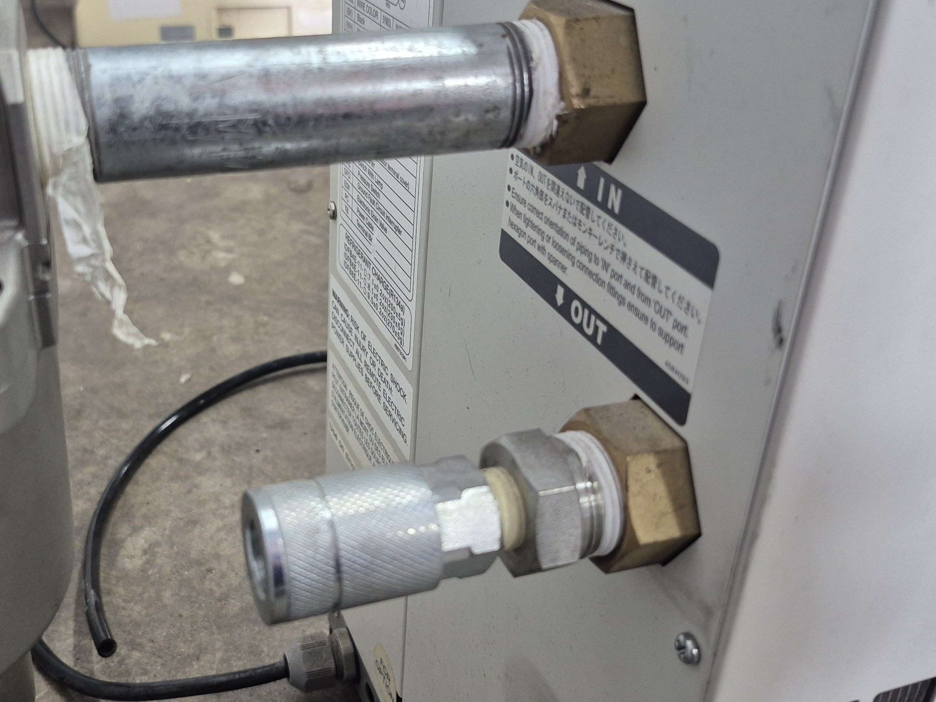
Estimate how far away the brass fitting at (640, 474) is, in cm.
22.3
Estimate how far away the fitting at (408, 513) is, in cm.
21.0
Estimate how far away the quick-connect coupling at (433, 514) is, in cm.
21.0
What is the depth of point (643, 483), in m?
0.214
